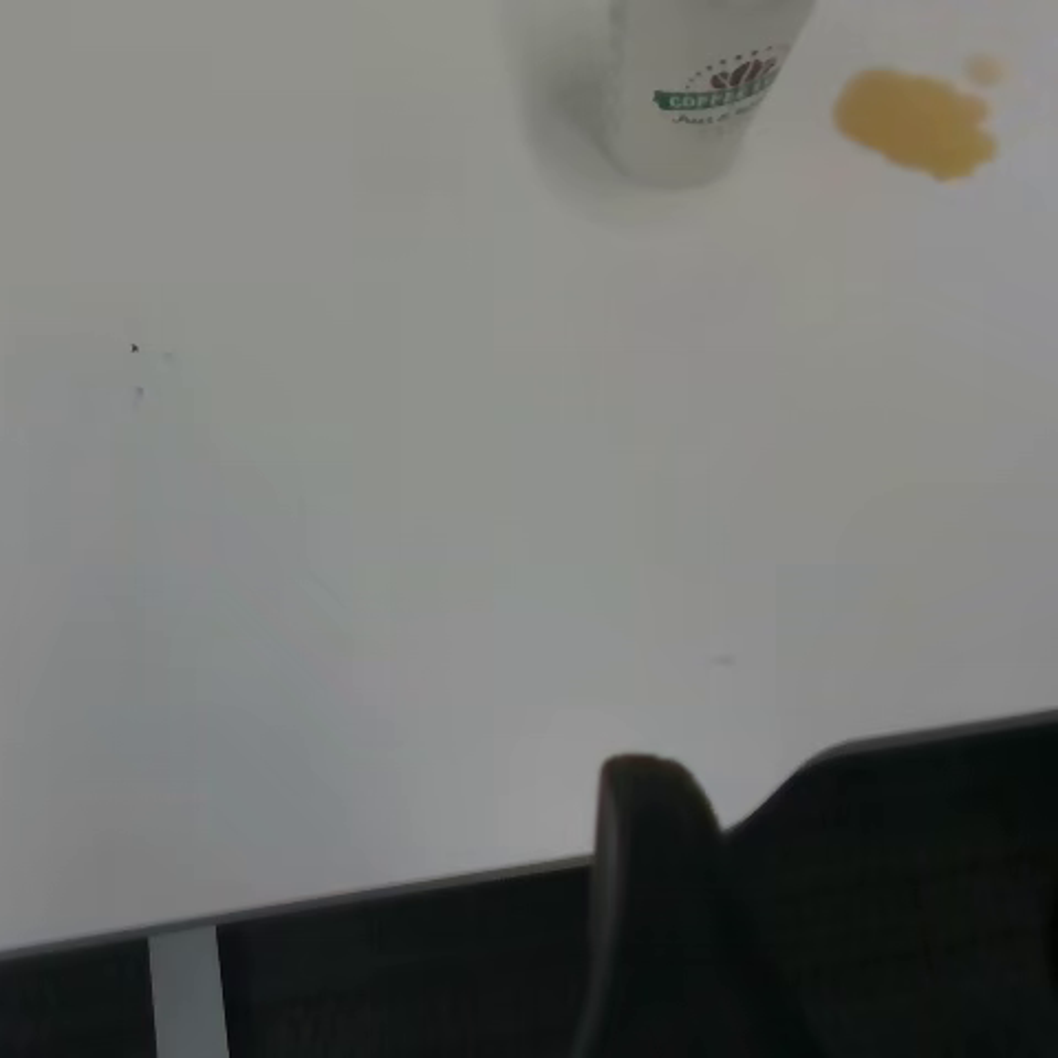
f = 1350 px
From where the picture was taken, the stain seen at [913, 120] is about 60.9 centimeters away.
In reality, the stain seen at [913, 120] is 7.1 centimeters wide.
